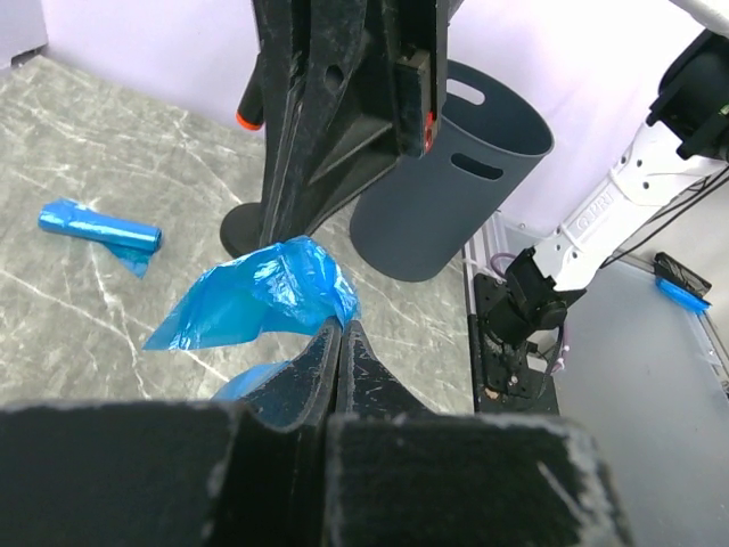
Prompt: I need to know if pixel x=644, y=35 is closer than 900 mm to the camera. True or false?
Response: True

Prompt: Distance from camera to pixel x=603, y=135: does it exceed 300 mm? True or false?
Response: True

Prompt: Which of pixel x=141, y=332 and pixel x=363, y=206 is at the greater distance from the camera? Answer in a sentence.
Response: Pixel x=363, y=206 is the more distant one.

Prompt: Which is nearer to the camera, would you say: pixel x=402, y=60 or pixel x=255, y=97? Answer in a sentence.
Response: Pixel x=402, y=60 is closer.

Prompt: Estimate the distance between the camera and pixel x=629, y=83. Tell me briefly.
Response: Depth: 667 mm.

